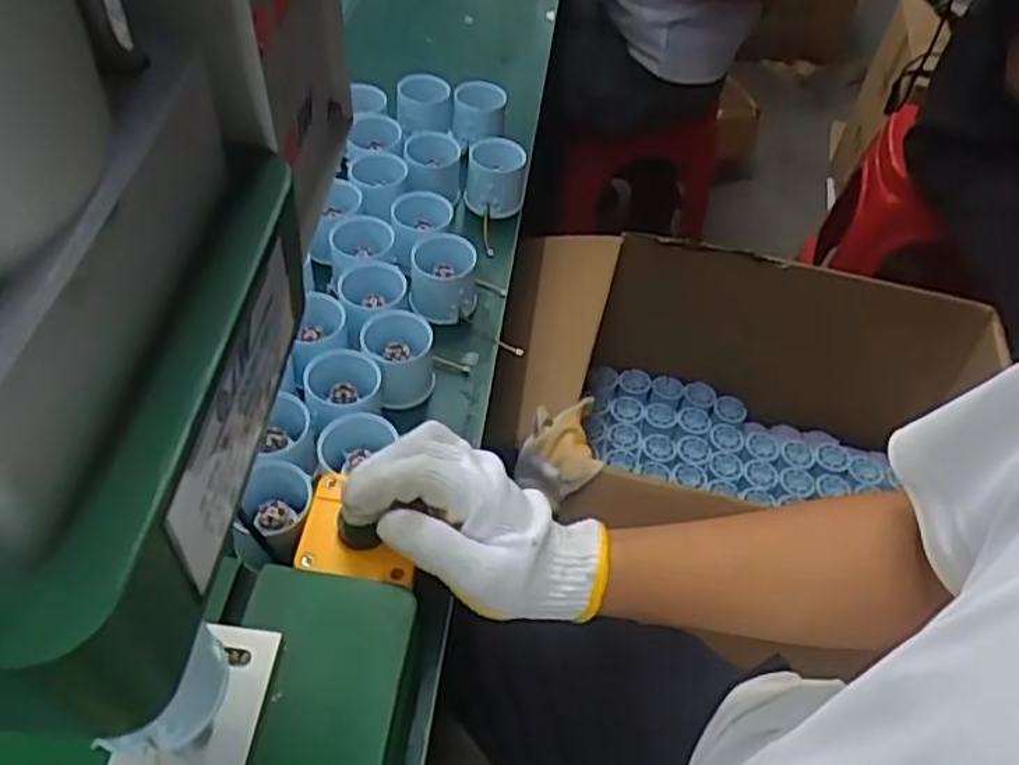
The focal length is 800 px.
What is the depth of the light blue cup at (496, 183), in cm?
73.4
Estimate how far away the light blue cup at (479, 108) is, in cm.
78.7
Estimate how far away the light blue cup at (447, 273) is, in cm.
64.6
